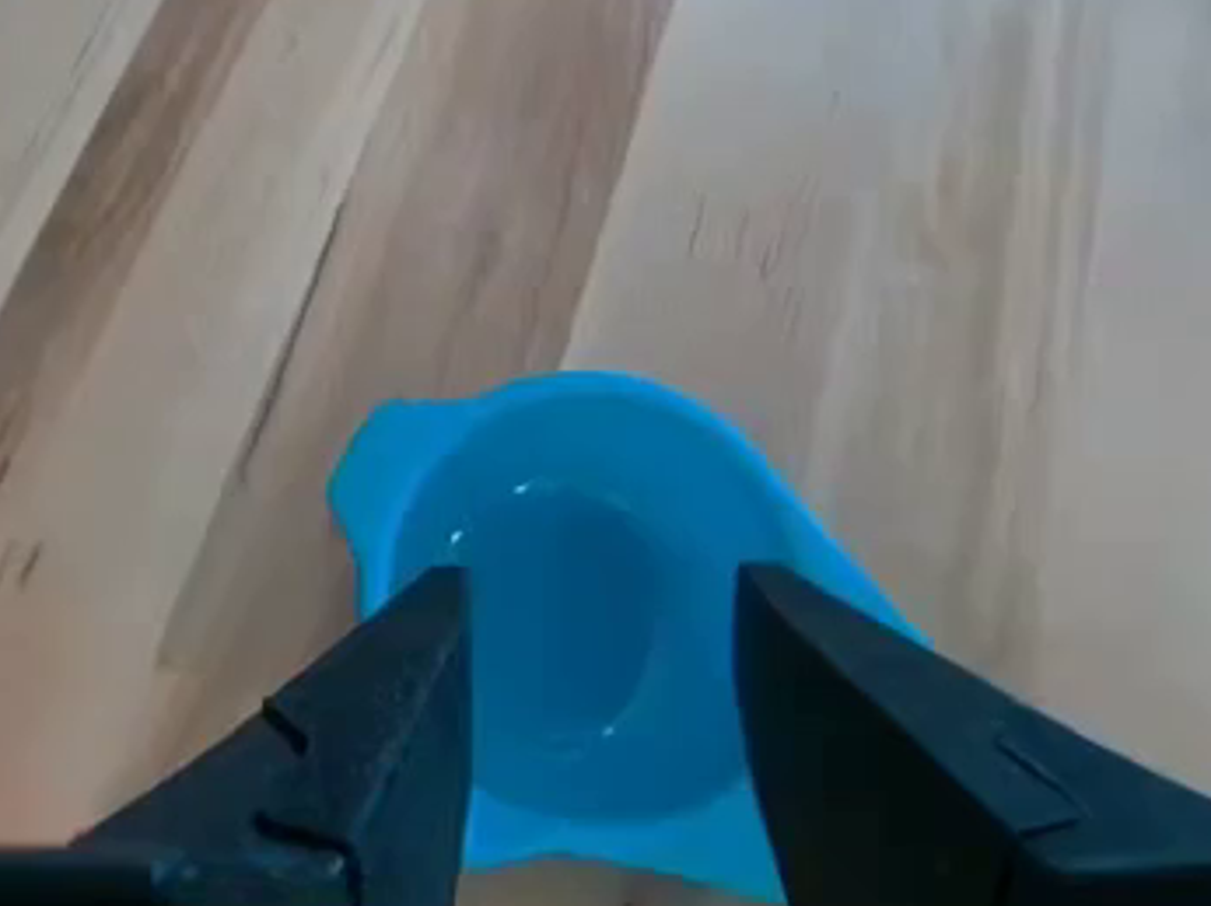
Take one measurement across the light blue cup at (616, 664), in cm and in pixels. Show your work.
True size: about 6.1 cm
Opposite edges: (593, 859), (651, 383)
Size in the image = sqrt((651 - 593)^2 + (859 - 383)^2) = 480 px
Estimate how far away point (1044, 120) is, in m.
0.220
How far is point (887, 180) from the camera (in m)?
0.211
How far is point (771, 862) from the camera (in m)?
0.142
